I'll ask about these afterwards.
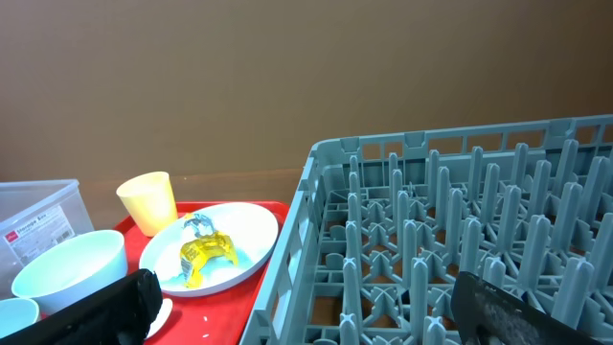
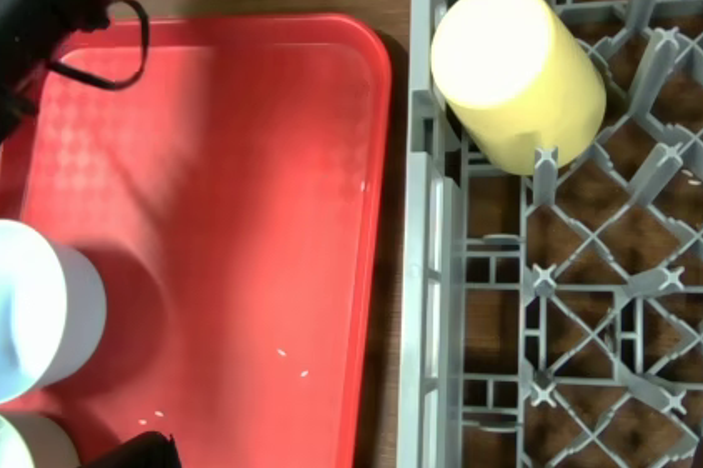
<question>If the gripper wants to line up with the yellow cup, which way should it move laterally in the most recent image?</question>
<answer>right</answer>
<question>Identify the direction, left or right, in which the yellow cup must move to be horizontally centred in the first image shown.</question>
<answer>right</answer>
